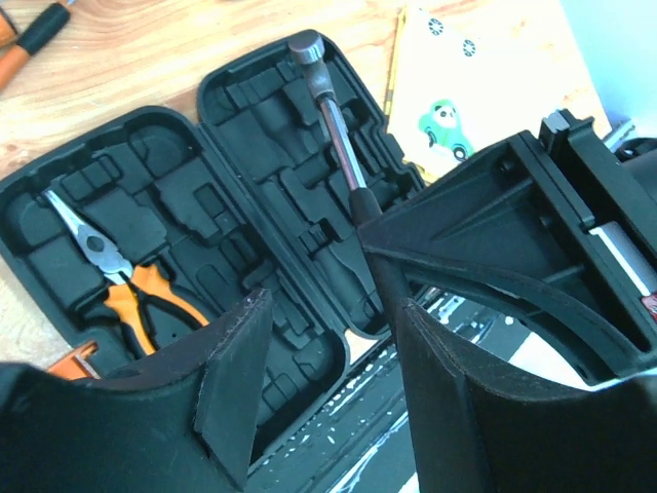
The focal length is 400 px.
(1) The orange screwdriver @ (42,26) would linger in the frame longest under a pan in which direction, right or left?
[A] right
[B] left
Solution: B
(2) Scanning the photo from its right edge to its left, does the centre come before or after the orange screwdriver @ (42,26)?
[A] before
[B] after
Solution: A
